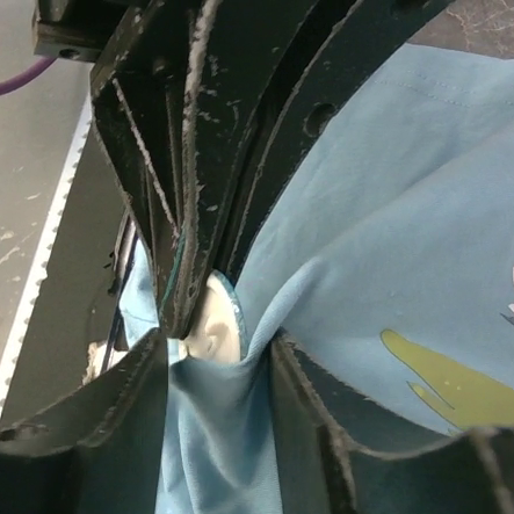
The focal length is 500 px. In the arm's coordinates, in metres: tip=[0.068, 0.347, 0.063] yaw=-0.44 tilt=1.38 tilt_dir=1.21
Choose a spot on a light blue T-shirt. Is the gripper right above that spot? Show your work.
Light blue T-shirt: pixel (483, 263)
Spot straight below the gripper: (267, 380)
Gap right in the picture ≈ 0.081 m
Gap up in the picture ≈ 0.028 m
Picture right, in the arm's axes = (cos(yaw), sin(yaw)) = (cos(-0.44), sin(-0.44)) = (0.905, -0.426)
Picture up, in the arm's axes = (-sin(yaw), cos(yaw)) = (0.426, 0.905)
Move = gap right × picture right + gap up × picture up = 0.081 × (0.905, -0.426) + 0.028 × (0.426, 0.905) = (0.085, -0.009) m
Goal = tip + move = (0.068, 0.347) + (0.085, -0.009) = (0.153, 0.338) m
Distance to move = √(0.085² + (-0.009)²) = 0.085 m
Lined up (within 0.02 m)? 0.085 ≥ 0.02, so no
